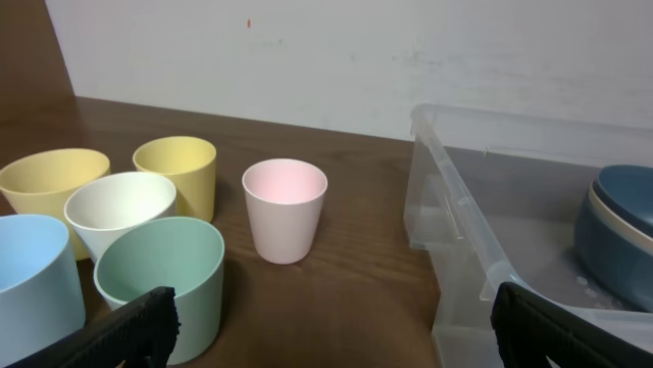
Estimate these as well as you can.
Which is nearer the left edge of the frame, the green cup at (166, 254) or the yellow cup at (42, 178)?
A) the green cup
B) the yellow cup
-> B
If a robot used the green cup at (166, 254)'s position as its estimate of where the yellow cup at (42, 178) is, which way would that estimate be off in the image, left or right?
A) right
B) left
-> A
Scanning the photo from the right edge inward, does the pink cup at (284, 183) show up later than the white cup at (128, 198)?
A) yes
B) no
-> B
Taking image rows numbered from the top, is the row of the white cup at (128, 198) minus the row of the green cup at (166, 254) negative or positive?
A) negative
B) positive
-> A
